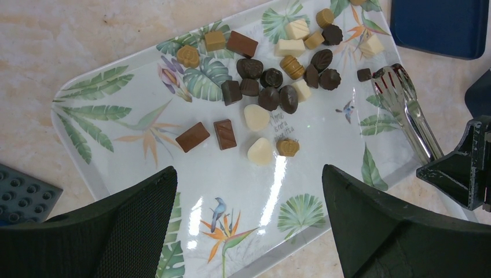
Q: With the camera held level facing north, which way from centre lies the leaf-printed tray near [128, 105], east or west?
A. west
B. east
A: A. west
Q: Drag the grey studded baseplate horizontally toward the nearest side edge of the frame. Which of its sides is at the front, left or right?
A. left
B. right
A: A. left
